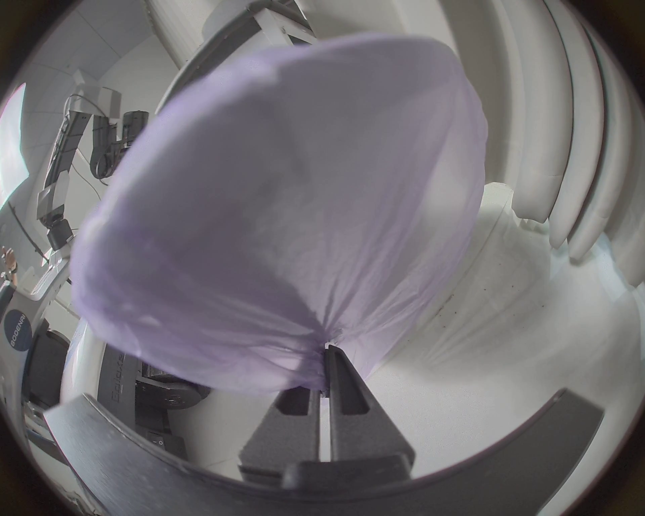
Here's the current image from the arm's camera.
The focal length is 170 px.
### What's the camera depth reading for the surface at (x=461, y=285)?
19.4 centimeters

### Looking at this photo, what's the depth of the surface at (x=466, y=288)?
18.8 centimeters

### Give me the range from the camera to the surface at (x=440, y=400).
13.3 centimeters

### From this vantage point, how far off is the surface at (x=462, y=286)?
19.3 centimeters

